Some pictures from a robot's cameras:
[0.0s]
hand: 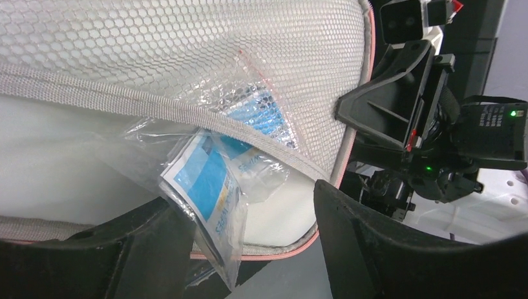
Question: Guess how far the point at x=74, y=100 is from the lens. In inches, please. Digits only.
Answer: 4.1

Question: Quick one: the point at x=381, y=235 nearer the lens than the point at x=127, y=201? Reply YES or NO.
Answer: YES

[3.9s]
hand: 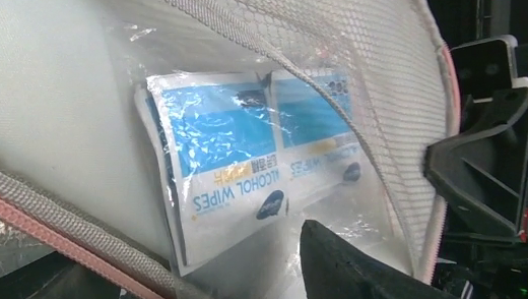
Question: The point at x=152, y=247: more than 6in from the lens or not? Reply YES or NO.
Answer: NO

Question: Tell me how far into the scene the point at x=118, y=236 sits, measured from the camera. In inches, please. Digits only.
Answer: 4.3

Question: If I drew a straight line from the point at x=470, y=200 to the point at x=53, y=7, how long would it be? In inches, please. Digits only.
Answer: 8.9

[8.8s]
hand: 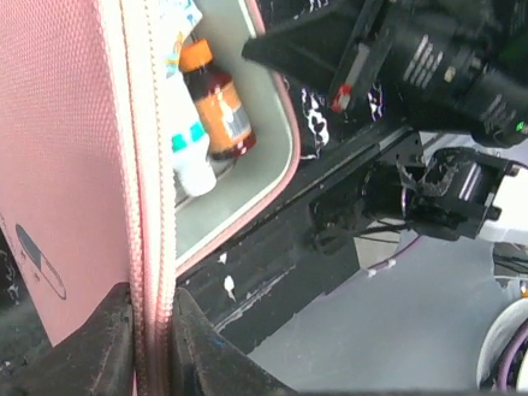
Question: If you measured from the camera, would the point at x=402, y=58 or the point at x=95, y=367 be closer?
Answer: point at x=95, y=367

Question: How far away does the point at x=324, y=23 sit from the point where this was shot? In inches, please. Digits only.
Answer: 15.1

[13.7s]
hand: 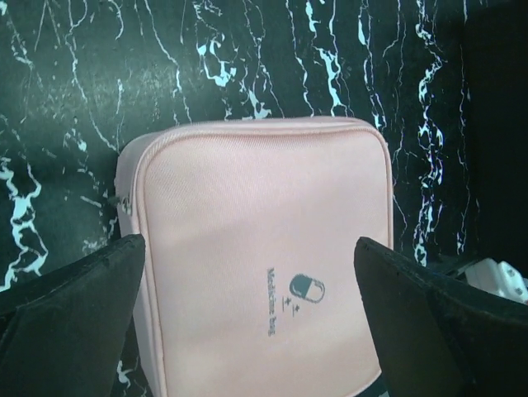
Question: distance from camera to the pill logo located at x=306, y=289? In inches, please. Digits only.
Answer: 10.9

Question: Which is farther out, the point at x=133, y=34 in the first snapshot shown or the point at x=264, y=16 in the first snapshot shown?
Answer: point at x=264, y=16 in the first snapshot shown

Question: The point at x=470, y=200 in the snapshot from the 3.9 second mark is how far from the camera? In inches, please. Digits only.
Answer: 9.8

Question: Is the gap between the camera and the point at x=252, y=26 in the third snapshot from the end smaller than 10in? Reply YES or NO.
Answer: YES

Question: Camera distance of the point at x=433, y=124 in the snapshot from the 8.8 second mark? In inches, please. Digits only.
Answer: 26.9

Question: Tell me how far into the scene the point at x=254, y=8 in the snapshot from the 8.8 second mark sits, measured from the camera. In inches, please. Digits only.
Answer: 17.0

